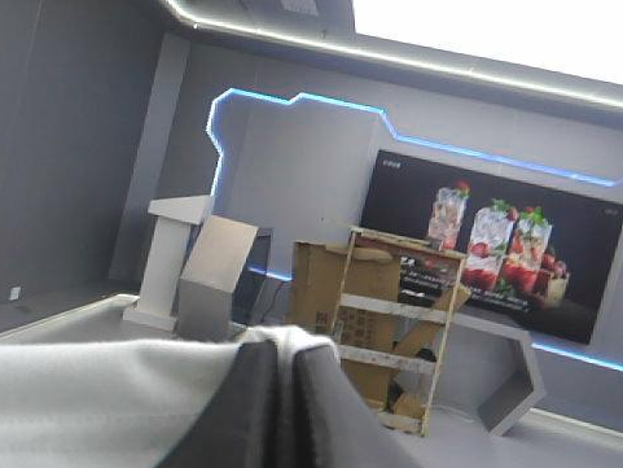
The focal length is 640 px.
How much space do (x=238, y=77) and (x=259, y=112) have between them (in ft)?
1.167

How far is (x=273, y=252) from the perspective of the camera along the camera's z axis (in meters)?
5.006

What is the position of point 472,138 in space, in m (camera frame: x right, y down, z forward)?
(1.200, -0.721, 4.876)

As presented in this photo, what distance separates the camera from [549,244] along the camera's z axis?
458.4 centimetres

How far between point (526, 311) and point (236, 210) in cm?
227.0

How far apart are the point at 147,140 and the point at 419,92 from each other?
7.429ft

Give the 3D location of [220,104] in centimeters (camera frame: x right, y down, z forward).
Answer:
(-75.5, -108.1, 527.4)

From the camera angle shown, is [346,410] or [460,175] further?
[460,175]

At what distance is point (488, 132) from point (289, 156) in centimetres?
152.1

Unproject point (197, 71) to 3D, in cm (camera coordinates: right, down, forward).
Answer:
(-96.0, -136.6, 532.3)

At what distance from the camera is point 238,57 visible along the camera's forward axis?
528.2 centimetres

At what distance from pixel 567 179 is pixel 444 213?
87.3 centimetres

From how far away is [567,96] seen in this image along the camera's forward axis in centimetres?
467.5

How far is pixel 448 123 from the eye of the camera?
16.134 feet

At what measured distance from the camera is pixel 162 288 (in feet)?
14.718

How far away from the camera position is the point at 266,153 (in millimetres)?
5143

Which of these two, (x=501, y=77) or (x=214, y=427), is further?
(x=501, y=77)

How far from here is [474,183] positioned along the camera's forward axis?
479.0cm

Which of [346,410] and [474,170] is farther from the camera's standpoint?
[474,170]

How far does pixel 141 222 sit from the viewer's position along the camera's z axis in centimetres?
520.2

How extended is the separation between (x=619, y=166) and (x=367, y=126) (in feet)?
5.889
